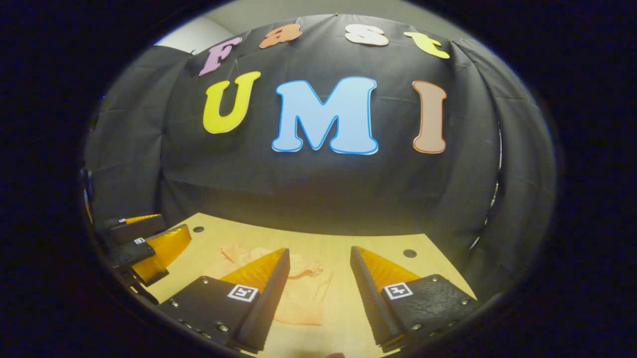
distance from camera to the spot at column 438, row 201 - 498 millimeters.
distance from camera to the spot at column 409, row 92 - 391 millimeters.
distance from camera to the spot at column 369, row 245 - 507 millimeters.
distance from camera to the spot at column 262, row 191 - 552 millimeters.
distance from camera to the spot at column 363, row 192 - 512 millimeters.
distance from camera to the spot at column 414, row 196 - 501 millimeters.
